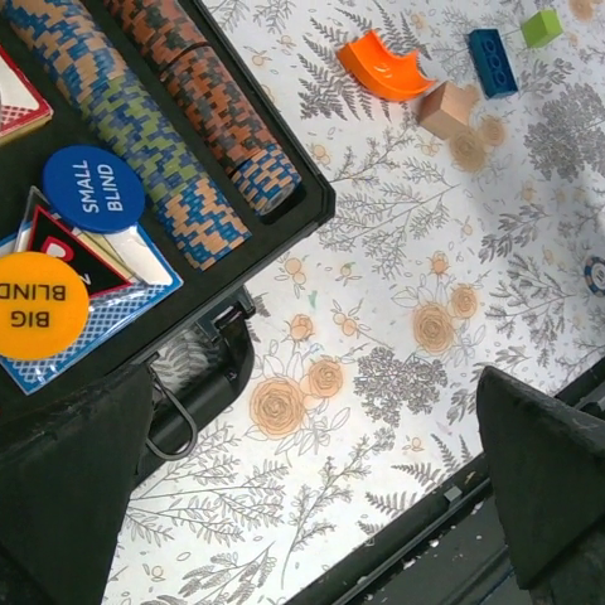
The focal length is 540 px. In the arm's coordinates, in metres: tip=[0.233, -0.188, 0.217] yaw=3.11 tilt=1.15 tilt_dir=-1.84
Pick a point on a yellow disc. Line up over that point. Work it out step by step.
Yellow disc: at (27, 299)
Spot straight below the gripper: (169, 402)
Offset right in the picture ~ -0.074 m
Offset up in the picture ~ 0.042 m
Picture right, in the arm's axes = (cos(yaw), sin(yaw)) = (cos(3.11), sin(3.11)) = (-1.000, 0.032)
Picture up, in the arm's axes = (-sin(yaw), cos(yaw)) = (-0.032, -1.000)
Move = offset right * picture right + offset up * picture up = -0.074 * (-1.000, 0.032) + 0.042 * (-0.032, -1.000) = (0.073, -0.044) m
New position = tip + move = (0.233, -0.188) + (0.073, -0.044) = (0.306, -0.232) m
Length of the move = sqrt(0.073**2 + (-0.044)**2) = 0.085 m
Lined up to begin with (within 0.02 m)? 0.085 >= 0.02, so no
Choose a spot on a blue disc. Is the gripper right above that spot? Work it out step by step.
Blue disc: at (93, 189)
Spot straight below the gripper: (169, 402)
Offset right in the picture ~ -0.052 m
Offset up in the picture ~ 0.099 m
Picture right, in the arm's axes = (cos(yaw), sin(yaw)) = (cos(3.11), sin(3.11)) = (-1.000, 0.032)
Picture up, in the arm's axes = (-sin(yaw), cos(yaw)) = (-0.032, -1.000)
Move = offset right * picture right + offset up * picture up = -0.052 * (-1.000, 0.032) + 0.099 * (-0.032, -1.000) = (0.049, -0.101) m
New position = tip + move = (0.233, -0.188) + (0.049, -0.101) = (0.282, -0.289) m
Length of the move = sqrt(0.049**2 + (-0.101)**2) = 0.112 m
Lined up (within 0.02 m)? 0.112 >= 0.02, so no
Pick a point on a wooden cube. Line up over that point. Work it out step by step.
Wooden cube: at (446, 106)
Spot straight below the gripper: (169, 402)
Offset right in the picture ~ 0.207 m
Offset up in the picture ~ 0.242 m
Picture right, in the arm's axes = (cos(yaw), sin(yaw)) = (cos(3.11), sin(3.11)) = (-1.000, 0.032)
Picture up, in the arm's axes = (-sin(yaw), cos(yaw)) = (-0.032, -1.000)
Move = offset right * picture right + offset up * picture up = 0.207 * (-1.000, 0.032) + 0.242 * (-0.032, -1.000) = (-0.215, -0.235) m
New position = tip + move = (0.233, -0.188) + (-0.215, -0.235) = (0.018, -0.423) m
Length of the move = sqrt((-0.215)**2 + (-0.235)**2) = 0.319 m
Lined up to begin with (within 0.02 m)? 0.319 >= 0.02, so no
